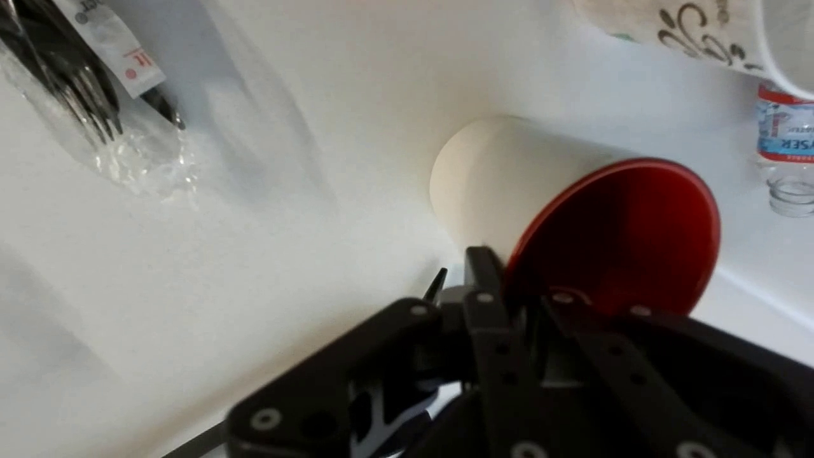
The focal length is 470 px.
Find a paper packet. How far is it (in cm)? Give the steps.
Position in the image: (109, 41)
Endpoints: (94, 52), (126, 25)
Span in pixels = sqrt((126 - 94)^2 + (52 - 25)^2) = 42 px
Real span: about 1.5 cm
Distance = focal length * real span / span in pixels = 470 * 1.5 / 42 = 16.8 cm
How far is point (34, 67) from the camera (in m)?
0.162
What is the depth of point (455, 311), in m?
0.131
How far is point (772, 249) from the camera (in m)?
0.328
